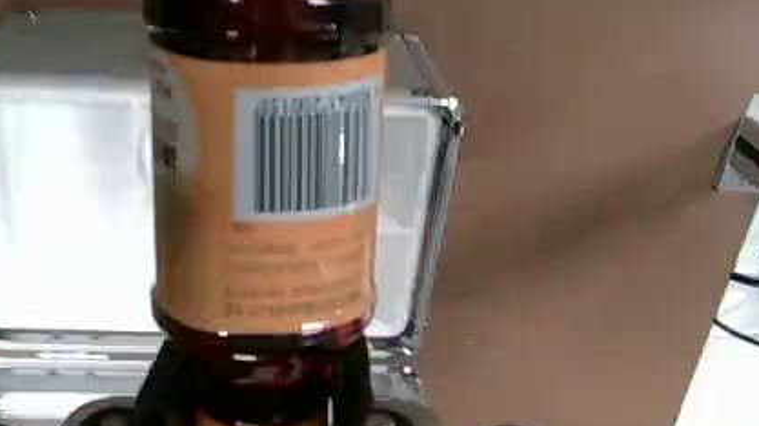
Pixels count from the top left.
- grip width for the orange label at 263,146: 4 cm
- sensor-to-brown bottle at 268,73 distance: 11 cm
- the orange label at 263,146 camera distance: 11 cm
